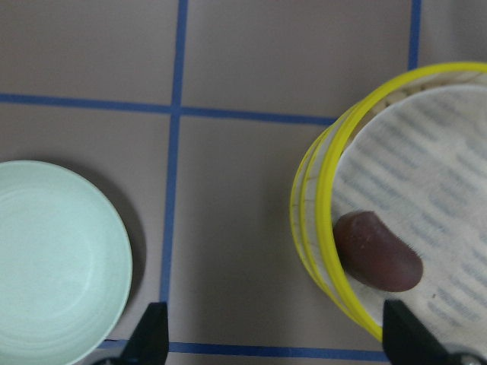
the mint-green plate at (66,256) side relative to gripper (left/right): left
the mint-green plate at (66,256) forward offset from fingertips along the gripper's pointing direction (centimetres): 19
